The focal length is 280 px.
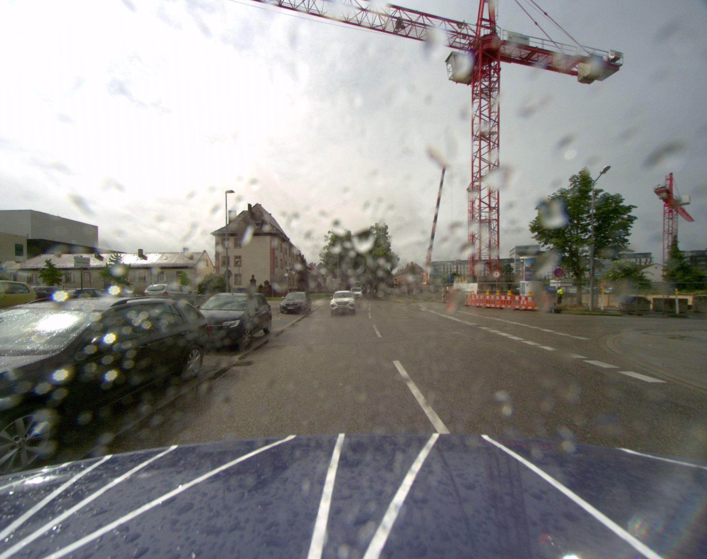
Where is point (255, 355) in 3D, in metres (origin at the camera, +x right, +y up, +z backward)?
(-2.68, -2.07, -7.38)

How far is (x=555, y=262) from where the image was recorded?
2124 centimetres

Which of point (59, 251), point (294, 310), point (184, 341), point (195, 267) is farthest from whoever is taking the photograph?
point (59, 251)

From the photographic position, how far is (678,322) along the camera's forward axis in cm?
1419

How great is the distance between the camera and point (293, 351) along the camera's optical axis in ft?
25.3

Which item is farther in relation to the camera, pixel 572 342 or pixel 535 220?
pixel 535 220

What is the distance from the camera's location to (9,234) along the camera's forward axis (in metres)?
56.2

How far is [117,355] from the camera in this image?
3266 mm

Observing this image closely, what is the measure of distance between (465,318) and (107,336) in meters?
14.5

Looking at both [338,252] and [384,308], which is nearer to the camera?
[384,308]

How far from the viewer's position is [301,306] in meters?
18.3

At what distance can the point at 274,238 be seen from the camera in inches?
1981

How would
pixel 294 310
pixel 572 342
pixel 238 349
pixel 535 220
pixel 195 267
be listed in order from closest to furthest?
pixel 238 349 → pixel 572 342 → pixel 294 310 → pixel 535 220 → pixel 195 267

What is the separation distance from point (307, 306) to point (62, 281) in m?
54.3

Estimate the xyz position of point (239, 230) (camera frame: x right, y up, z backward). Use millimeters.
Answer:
(-20830, 8787, -50288)

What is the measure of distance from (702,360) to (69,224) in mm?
112266

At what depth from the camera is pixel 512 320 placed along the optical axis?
13809mm

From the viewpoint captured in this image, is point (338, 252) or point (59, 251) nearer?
point (338, 252)

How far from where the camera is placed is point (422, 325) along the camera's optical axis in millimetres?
12127

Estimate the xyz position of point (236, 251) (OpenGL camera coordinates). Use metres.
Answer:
(-21.40, 5.01, -50.21)

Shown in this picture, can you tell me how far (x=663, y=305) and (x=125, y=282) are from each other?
65198 millimetres

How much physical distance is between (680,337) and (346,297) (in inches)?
603

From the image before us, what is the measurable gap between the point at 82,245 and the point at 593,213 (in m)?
102
